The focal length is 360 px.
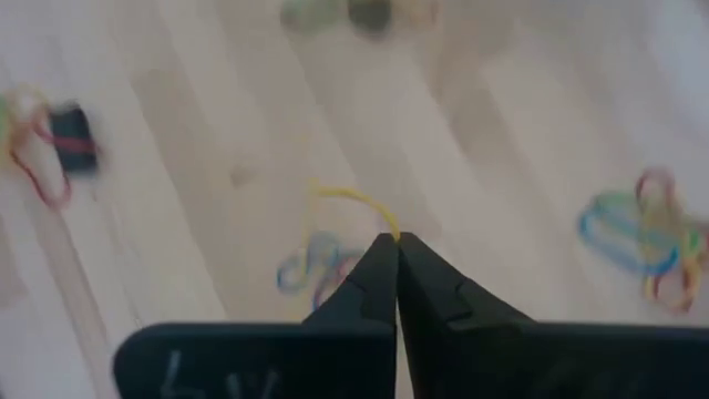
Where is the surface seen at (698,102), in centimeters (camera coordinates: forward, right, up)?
(31.5, 30.6, 8.3)

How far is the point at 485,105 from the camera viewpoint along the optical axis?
31.3cm

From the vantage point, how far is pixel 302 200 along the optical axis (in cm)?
30.1

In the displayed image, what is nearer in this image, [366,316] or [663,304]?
[366,316]

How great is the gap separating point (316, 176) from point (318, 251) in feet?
0.20

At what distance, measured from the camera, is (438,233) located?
0.978ft

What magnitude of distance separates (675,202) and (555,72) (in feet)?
0.49

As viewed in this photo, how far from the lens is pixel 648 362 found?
3.6 centimetres

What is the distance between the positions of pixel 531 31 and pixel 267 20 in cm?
24.0

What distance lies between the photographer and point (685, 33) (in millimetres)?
323

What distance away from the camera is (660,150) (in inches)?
12.15

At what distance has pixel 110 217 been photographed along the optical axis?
29.9 centimetres

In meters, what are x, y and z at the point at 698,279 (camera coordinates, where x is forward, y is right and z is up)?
(0.293, 0.285, -0.068)

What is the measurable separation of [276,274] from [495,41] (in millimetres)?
281

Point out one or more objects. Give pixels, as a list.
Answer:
- yellow band [346,202]

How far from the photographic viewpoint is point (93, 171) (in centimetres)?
30.4

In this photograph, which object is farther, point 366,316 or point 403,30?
point 403,30

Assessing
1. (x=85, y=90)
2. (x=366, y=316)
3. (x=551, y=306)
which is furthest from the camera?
(x=85, y=90)
